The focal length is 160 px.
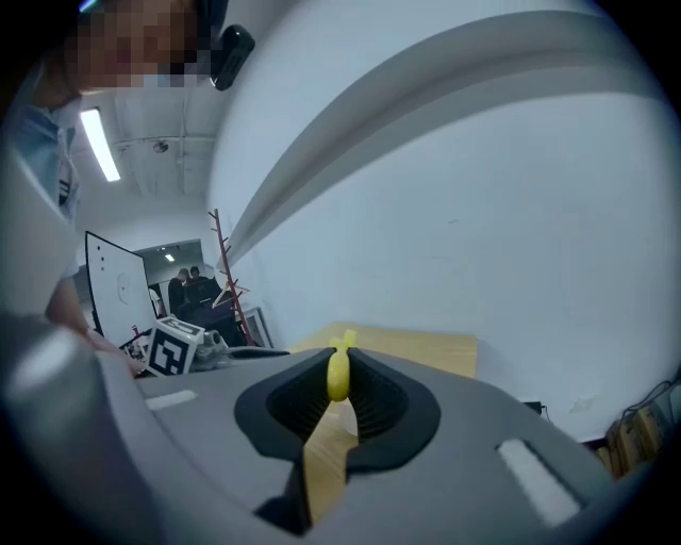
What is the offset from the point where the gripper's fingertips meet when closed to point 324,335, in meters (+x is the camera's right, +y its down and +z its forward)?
(-0.064, 0.215, 0.523)

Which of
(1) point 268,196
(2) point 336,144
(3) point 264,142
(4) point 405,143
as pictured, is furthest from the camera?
(1) point 268,196

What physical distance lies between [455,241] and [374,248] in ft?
0.850

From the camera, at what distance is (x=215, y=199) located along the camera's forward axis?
5.160 ft

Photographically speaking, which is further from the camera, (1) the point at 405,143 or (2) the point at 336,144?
(2) the point at 336,144

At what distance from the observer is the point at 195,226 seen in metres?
2.532

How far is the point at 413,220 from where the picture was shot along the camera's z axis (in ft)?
1.428

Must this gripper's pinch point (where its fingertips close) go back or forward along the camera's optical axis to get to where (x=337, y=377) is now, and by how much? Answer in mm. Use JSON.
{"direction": "back", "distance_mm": 21}

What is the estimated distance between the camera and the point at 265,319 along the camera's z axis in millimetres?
1543

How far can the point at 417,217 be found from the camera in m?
0.425

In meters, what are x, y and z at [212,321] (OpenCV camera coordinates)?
(-1.103, 0.441, 1.126)

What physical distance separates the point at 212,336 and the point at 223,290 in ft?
3.928

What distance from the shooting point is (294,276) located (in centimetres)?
93.8

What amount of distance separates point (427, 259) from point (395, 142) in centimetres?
36.9

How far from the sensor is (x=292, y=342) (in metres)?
1.215

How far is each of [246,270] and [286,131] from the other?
1510mm

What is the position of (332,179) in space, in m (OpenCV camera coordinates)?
(-0.035, -0.361, 0.587)

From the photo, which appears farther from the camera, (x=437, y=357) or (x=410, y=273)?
(x=410, y=273)

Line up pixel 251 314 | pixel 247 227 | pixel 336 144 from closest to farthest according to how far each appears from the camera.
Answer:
pixel 336 144 → pixel 247 227 → pixel 251 314

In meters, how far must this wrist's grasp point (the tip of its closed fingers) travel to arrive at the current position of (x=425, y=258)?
0.426

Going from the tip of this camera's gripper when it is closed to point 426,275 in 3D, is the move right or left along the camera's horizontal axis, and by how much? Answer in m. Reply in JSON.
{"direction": "right", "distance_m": 0.260}

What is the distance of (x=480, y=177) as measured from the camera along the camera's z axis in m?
0.289

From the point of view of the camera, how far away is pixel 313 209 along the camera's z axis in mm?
698

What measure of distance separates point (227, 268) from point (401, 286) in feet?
4.292

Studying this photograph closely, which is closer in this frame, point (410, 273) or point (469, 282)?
point (469, 282)

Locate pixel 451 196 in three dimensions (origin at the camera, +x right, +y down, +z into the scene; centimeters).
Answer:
(28.7, -19.3, 35.0)

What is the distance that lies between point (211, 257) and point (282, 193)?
3041 millimetres
